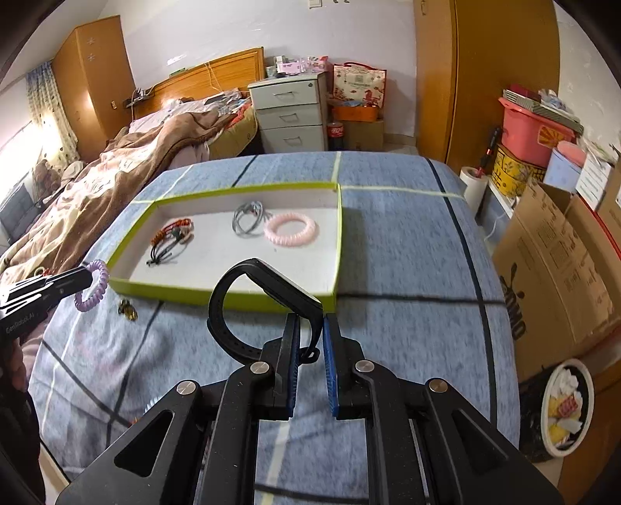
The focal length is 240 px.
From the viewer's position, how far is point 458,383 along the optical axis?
134mm

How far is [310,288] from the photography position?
0.207 metres

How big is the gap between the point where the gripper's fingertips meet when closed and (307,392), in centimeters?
5.9

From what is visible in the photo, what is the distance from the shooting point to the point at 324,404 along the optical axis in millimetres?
142

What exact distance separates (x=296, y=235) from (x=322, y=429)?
18.1cm

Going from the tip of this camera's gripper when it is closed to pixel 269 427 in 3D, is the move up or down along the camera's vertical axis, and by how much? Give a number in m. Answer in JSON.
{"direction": "down", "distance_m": 0.078}

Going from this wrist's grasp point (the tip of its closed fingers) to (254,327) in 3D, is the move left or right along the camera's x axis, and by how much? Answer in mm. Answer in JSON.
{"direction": "left", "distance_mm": 46}

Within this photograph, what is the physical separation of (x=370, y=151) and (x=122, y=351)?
167.6cm

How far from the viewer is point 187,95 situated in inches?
56.32

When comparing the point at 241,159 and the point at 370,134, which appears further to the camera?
the point at 370,134

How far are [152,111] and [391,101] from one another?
2.068 metres

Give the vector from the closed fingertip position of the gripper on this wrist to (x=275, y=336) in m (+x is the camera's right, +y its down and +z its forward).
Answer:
(-0.027, 0.023, 0.053)

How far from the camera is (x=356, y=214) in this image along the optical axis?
10.59 inches

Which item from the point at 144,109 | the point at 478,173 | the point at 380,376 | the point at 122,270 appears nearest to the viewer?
the point at 380,376

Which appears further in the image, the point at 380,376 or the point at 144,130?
the point at 144,130

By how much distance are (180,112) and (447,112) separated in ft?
5.425

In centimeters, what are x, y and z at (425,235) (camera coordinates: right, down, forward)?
(12.5, -2.7, 23.3)

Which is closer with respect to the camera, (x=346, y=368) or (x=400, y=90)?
(x=346, y=368)

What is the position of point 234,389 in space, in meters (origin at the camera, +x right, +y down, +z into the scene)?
(-0.023, 0.039, 0.063)

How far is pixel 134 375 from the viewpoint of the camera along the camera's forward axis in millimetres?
159

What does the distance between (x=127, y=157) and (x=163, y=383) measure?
1.420 meters

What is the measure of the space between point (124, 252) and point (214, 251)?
0.464ft

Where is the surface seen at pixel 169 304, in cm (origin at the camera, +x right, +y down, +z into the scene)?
(-14.3, 4.4, 21.1)

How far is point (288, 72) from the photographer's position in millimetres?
1167

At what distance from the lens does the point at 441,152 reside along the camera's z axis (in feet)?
2.840

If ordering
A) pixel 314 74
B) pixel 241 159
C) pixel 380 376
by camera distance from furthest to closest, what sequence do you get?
1. pixel 314 74
2. pixel 241 159
3. pixel 380 376

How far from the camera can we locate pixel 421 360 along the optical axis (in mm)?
152
